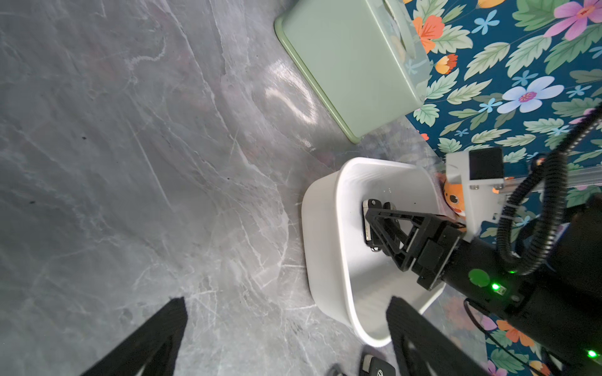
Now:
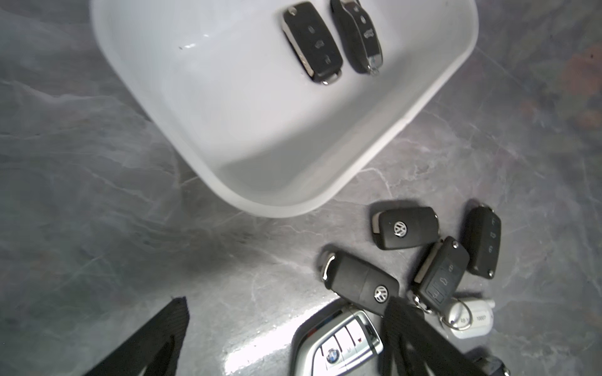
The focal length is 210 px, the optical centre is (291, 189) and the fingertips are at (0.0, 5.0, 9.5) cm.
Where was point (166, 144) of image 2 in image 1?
[286, 231]
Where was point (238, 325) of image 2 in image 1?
out of view
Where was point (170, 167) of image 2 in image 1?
[282, 249]
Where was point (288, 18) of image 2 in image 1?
[368, 205]
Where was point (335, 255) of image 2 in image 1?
[338, 374]
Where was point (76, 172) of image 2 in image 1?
[234, 217]
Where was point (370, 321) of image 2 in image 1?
out of view
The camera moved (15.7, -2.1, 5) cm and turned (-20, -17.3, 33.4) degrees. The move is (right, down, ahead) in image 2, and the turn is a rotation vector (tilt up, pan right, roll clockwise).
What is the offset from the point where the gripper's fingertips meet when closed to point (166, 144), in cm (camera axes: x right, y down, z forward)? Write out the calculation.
Match in image 1: (286, 231)
Lens distortion: small
With the camera's turn undone = (286, 231) rotated by (20, 17.3, -33.4) degrees = (352, 137)
Parallax in x = 352 - 166 = 186 px
Pixels from centre = 352 - 291 = 61 px
Depth = (focal length · move right - pixels from centre · move ahead) / parallax = (210 · 15.7 - 61 · 5) / 186 = (3297 - 305) / 186 = 2992 / 186 = 16.1 cm
Right of the camera ≈ -9.6 cm
Down from the camera ≈ -3.2 cm
Offset = (right, down, depth) - fingertips = (-9.6, -3.2, 16.1) - (0.0, 5.0, 9.5) = (-9.6, -8.2, 6.6) cm
If I closed now, would that point be between the fingertips? no
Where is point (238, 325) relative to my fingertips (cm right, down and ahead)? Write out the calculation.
Match in image 1: out of view, so can't triangulate
Estimated depth ≈ 16.0 cm
Right of the camera ≈ -4.0 cm
Down from the camera ≈ 9.7 cm
Offset = (right, down, depth) - fingertips = (-4.0, 9.7, 16.0) - (0.0, 5.0, 9.5) = (-4.0, 4.7, 6.5) cm
If I closed now, would that point be between the fingertips? no
